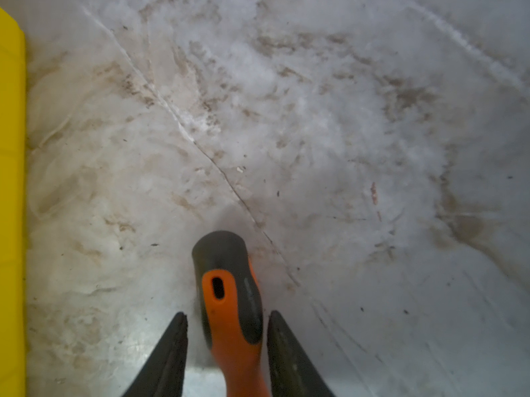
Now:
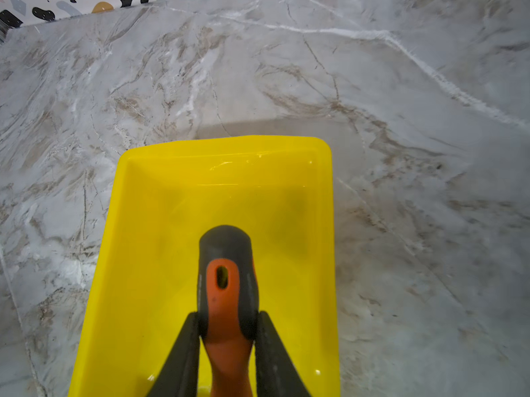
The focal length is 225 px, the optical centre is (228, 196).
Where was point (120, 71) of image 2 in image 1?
out of view
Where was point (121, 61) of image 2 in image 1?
out of view
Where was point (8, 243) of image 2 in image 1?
out of view
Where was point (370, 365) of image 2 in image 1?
[114, 326]
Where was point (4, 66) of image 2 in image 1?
out of view
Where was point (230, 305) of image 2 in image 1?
moved
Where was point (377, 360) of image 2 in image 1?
[124, 317]
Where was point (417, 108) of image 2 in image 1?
out of view
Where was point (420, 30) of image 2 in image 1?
out of view
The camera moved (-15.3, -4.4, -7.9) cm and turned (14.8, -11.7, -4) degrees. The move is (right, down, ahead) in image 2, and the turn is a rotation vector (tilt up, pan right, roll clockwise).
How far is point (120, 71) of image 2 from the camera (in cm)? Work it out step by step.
In image 1: out of view, so can't triangulate
Depth ~ 35.0 cm
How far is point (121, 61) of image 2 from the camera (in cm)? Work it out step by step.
In image 1: out of view, so can't triangulate
Depth ~ 35.6 cm
